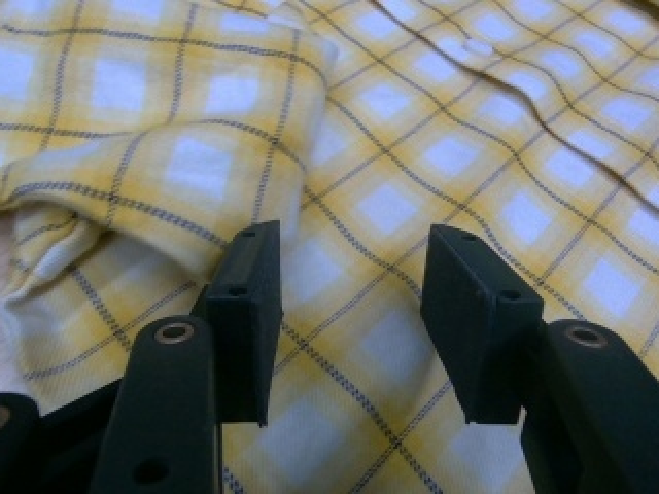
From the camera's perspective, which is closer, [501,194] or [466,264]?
[466,264]

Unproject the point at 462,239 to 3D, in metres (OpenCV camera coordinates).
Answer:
(0.026, -0.001, 0.088)

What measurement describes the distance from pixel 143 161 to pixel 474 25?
0.462 ft

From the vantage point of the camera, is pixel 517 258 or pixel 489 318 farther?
pixel 517 258

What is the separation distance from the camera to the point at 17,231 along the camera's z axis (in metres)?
0.096

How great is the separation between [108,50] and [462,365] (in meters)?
0.115

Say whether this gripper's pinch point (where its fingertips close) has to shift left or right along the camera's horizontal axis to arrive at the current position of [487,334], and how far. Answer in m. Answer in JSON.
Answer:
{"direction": "right", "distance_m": 0.019}

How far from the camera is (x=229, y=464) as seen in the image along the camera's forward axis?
0.295ft

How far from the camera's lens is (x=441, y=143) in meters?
0.141

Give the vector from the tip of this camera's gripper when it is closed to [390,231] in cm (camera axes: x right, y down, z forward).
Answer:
(1.1, -1.2, 0.9)

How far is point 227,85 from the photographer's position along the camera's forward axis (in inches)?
4.64

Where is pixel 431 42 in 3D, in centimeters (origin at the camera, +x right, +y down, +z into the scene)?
(3.8, -7.6, 16.6)

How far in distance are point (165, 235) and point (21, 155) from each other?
4.6 centimetres

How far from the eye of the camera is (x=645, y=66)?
0.581 feet

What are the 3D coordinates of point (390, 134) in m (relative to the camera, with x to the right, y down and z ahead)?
(0.019, -0.035, 0.141)

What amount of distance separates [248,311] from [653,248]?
0.410ft

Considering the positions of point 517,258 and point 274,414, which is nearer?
point 274,414

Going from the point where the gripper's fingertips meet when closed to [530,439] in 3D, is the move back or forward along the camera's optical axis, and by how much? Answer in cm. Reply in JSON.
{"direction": "back", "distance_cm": 4.4}

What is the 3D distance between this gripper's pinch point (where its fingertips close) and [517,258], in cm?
4.8

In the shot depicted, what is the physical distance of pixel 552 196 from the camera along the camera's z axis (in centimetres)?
13.7

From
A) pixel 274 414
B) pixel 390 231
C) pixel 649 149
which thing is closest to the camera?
pixel 274 414

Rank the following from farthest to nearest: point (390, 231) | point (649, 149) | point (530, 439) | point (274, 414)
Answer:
1. point (649, 149)
2. point (390, 231)
3. point (274, 414)
4. point (530, 439)

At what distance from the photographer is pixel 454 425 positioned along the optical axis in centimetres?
10.0

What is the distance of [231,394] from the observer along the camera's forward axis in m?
0.072

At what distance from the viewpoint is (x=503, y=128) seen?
0.482 feet

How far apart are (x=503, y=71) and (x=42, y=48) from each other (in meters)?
0.144
